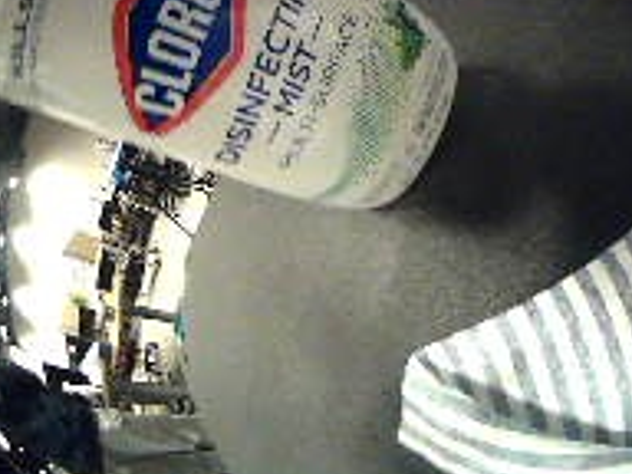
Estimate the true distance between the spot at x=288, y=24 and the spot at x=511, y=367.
About 144 mm

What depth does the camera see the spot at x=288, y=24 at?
About 62 mm

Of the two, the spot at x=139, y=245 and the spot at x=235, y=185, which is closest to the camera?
The spot at x=235, y=185

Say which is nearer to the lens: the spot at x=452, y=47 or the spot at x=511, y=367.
The spot at x=511, y=367

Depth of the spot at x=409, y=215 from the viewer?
About 117 mm

